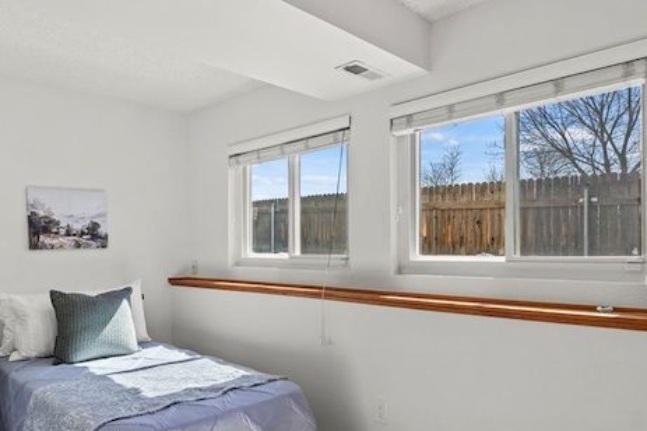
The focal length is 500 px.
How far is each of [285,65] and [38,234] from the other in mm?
2237

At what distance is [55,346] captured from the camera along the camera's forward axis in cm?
306

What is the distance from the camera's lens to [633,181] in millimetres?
2125

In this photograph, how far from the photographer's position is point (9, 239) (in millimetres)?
3364

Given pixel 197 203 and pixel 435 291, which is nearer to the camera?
pixel 435 291

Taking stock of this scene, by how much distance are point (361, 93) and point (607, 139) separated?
133 cm

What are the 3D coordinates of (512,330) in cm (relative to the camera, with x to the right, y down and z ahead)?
(83, 51, 218)

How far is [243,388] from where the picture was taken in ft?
8.09

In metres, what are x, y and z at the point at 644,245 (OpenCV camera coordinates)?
(1.31, 0.13, 2.06)

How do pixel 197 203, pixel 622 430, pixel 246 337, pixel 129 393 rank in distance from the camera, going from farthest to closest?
pixel 197 203, pixel 246 337, pixel 129 393, pixel 622 430

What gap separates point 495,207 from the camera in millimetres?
2540

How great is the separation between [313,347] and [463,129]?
1523 millimetres

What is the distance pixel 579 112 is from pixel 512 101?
295 mm

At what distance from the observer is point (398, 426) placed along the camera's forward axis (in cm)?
255

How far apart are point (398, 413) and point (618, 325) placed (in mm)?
1160

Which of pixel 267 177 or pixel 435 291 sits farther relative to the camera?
pixel 267 177

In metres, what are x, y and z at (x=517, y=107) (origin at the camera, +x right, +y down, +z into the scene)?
(0.90, -0.50, 2.36)

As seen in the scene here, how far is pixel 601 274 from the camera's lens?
2.15 m

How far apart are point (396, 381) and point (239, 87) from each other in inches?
93.3

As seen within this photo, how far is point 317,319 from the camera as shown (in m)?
2.98

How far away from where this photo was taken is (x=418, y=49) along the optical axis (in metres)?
2.61

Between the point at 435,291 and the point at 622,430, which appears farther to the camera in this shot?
the point at 435,291

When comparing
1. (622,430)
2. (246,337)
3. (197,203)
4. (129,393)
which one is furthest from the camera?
(197,203)
